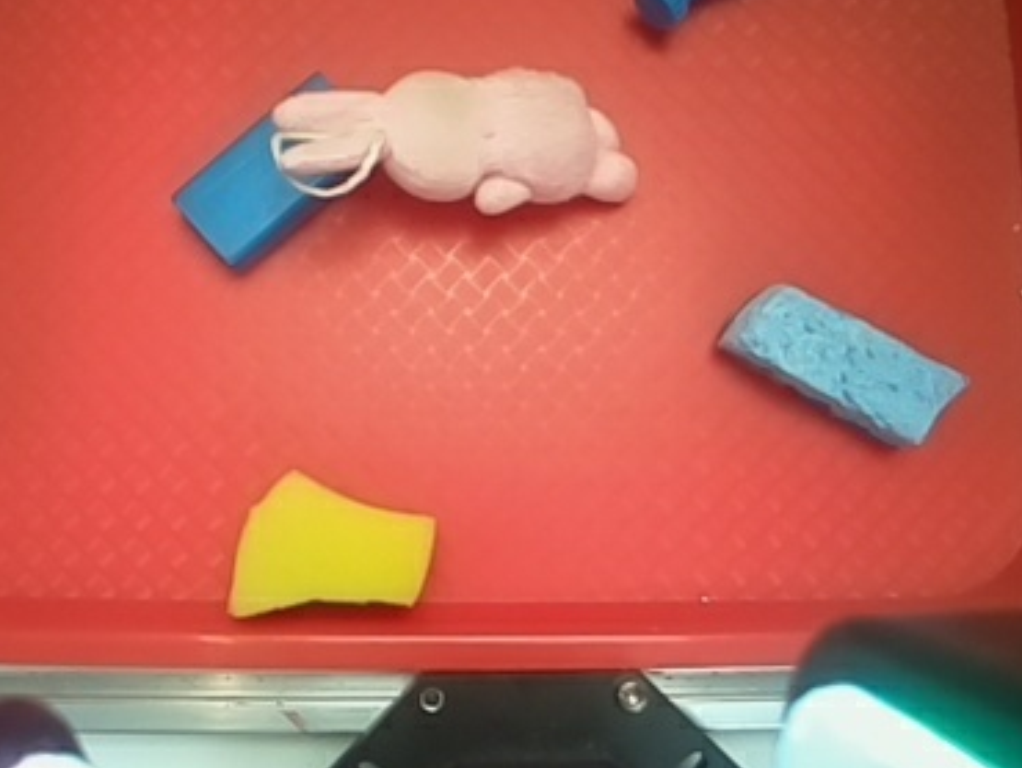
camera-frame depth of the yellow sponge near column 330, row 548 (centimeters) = 26
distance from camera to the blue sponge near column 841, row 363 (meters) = 0.27
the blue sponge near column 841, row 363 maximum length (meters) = 0.07
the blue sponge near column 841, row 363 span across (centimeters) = 3
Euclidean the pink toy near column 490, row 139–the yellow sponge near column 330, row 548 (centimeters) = 12
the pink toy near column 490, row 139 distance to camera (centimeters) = 26
